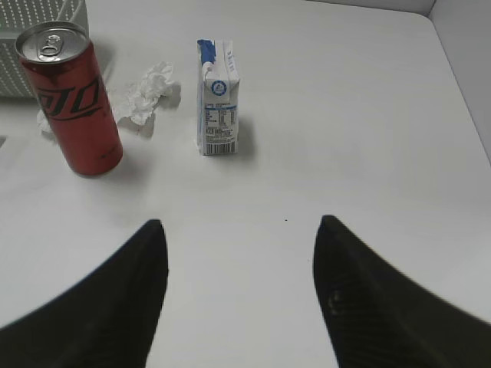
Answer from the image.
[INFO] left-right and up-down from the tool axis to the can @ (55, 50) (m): left 0.134 / up 0.038
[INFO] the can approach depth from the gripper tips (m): 0.195
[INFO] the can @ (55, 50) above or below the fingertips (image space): above
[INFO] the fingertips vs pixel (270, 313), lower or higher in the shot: higher
